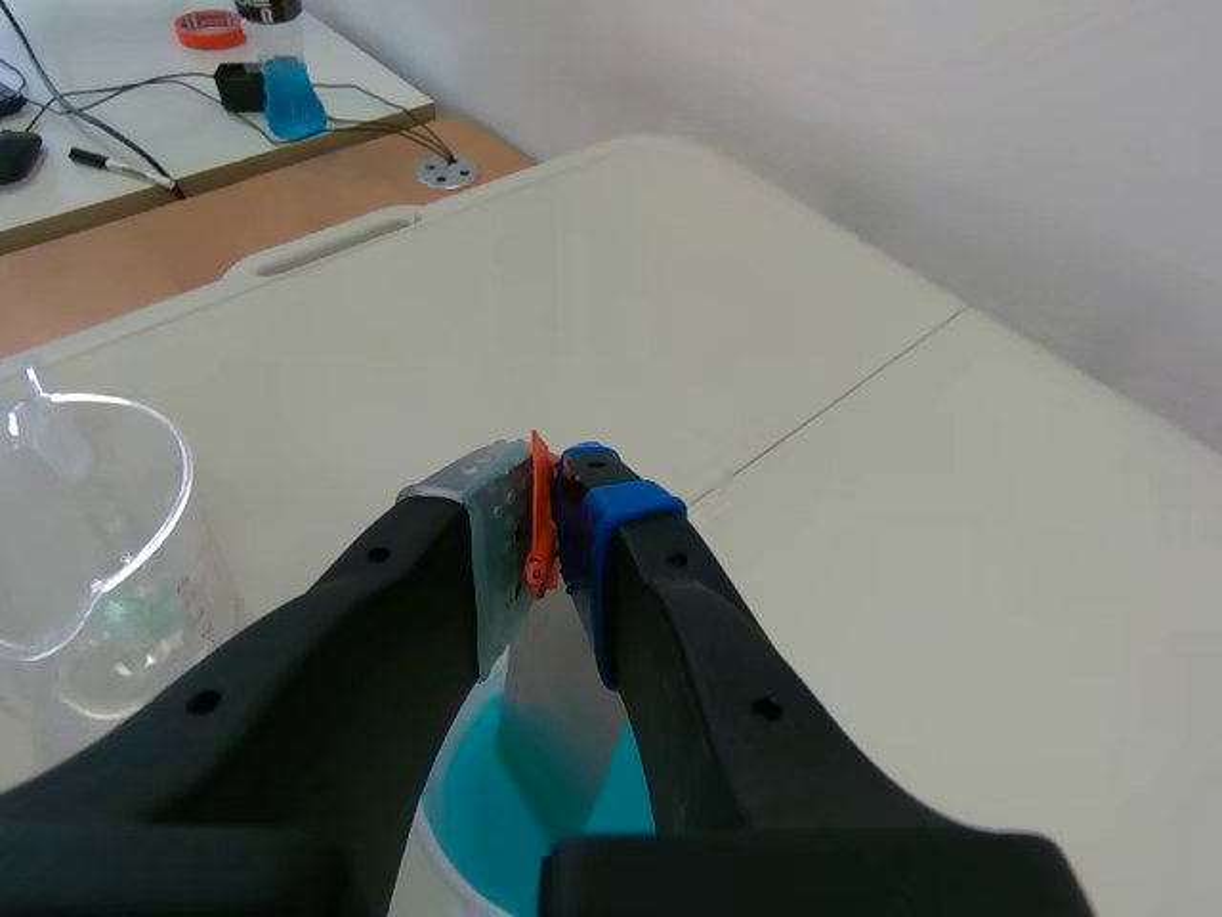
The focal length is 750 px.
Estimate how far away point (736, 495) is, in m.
0.34
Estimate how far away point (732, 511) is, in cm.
33.7
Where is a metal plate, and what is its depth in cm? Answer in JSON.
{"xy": [440, 172], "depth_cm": 89.0}
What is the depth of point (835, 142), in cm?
61.3
